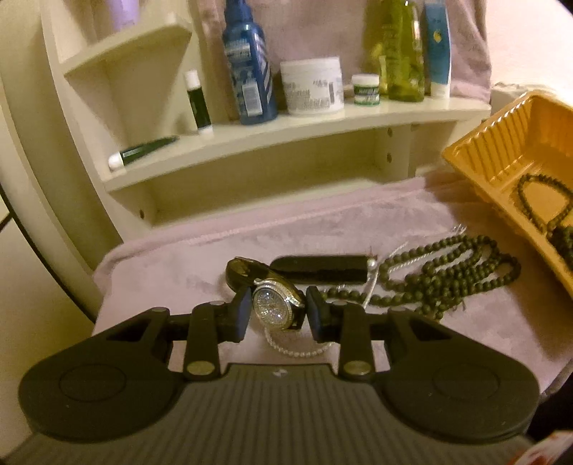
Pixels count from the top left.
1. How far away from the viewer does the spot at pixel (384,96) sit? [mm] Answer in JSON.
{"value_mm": 280}
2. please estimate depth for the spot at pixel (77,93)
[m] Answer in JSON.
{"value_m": 0.173}
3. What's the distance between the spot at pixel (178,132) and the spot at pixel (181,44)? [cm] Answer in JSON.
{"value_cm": 10.8}
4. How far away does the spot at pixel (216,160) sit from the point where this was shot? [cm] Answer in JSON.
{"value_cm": 32.5}
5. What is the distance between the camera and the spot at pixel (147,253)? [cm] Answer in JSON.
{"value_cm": 26.2}
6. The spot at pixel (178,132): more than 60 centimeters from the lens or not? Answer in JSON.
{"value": false}
